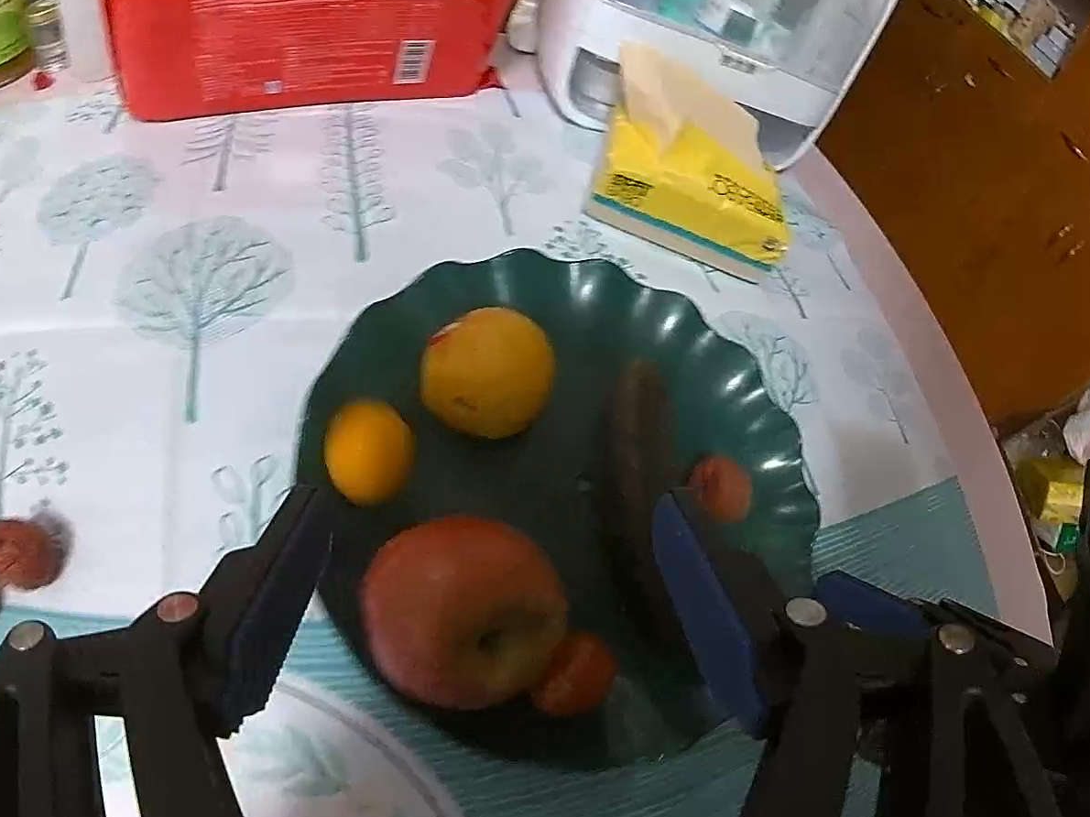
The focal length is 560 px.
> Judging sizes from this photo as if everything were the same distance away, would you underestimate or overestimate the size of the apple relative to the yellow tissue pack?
Overestimate
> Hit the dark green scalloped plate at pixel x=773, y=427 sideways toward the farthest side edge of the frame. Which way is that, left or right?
Left
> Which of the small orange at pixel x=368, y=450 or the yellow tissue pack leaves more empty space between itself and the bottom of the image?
The yellow tissue pack
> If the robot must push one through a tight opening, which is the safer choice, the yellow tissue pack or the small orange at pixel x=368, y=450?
The small orange
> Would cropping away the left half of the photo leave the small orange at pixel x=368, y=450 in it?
No
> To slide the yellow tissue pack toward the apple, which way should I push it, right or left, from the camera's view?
Left
